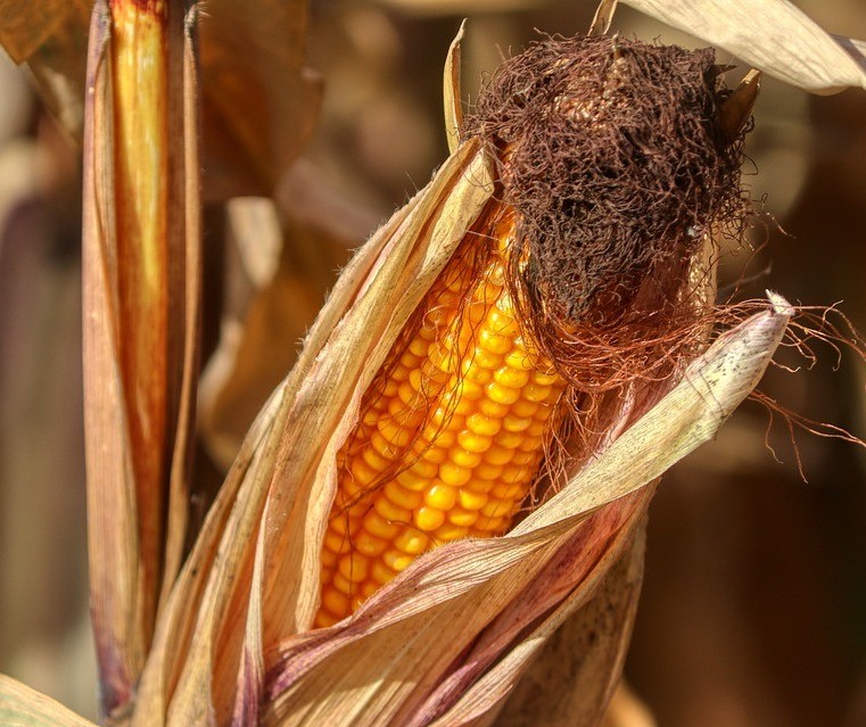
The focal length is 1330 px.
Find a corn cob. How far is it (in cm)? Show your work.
Position in the image: (538, 297)
Endpoints: (324, 625), (689, 51)
Span in pixels = √((689 − 324)² + (625 − 51)²) = 680 px
True span ≈ 15.5 cm
Distance = focal length × true span / span in pixels = 1330 × 15.5 / 680 = 30.3 cm
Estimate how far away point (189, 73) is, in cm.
34.3
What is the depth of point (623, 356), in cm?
30.9
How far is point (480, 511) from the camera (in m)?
0.317
